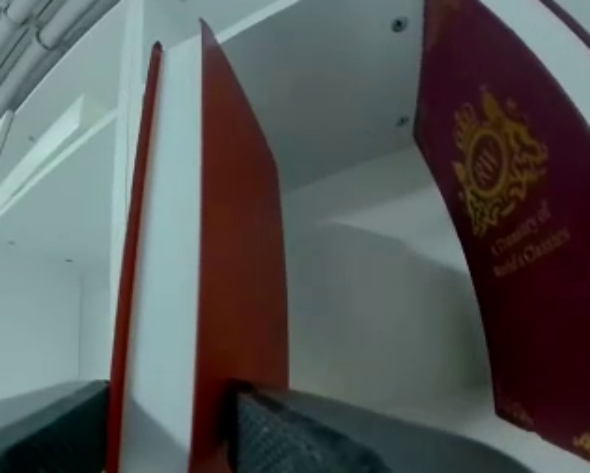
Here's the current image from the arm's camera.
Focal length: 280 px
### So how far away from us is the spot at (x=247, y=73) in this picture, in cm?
23.0cm

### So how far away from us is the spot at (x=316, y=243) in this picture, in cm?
38.6cm

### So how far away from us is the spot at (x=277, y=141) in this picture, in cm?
31.9cm

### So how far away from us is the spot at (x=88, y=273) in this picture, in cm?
48.2cm

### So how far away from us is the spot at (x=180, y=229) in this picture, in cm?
9.7cm

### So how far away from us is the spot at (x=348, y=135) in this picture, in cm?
34.4cm

